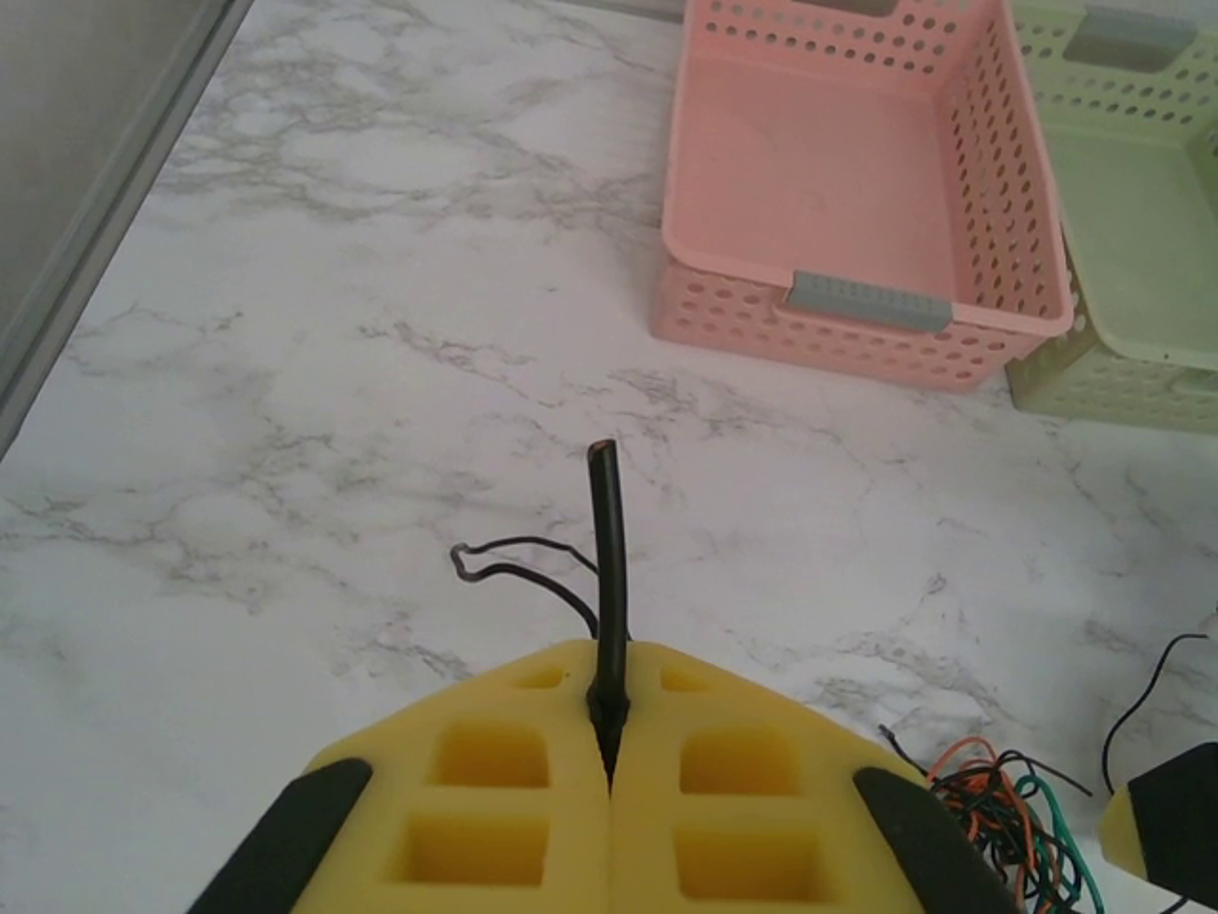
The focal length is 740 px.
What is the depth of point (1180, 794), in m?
0.280
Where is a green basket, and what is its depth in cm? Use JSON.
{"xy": [1127, 84], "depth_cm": 53.2}
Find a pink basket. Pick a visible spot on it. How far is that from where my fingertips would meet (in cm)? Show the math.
Where the fingertips would meet: at (613, 688), depth ≈ 9.5 cm
Pink basket: at (861, 208), depth ≈ 49.3 cm
Ahead = object depth - fingertip depth = 49.3 - 9.5 = 39.8 cm
Right of the fingertips ≈ 17.0 cm
Down from the fingertips ≈ -19.4 cm
Total distance = √(ahead² + right² + down²) = √(39.8² + 17.0² + (-19.4)²) = 47.4 cm
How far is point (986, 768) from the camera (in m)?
0.331
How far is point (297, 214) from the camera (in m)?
0.435
